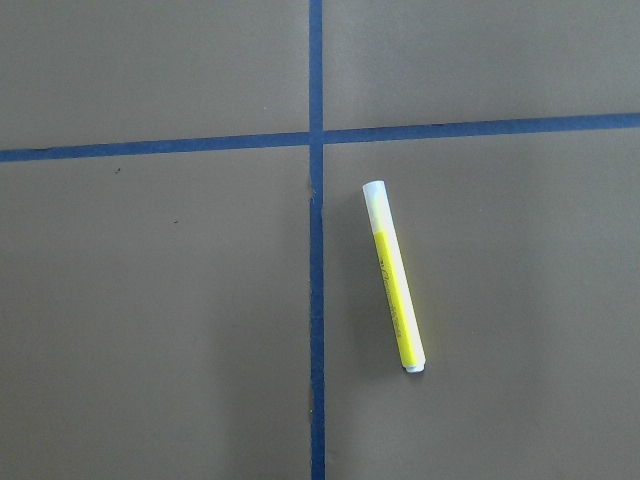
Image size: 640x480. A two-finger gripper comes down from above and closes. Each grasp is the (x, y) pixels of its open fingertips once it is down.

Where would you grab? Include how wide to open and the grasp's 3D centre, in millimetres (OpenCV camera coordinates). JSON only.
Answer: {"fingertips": [[367, 280], [419, 269]], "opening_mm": 37, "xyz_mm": [51, 26, 325]}

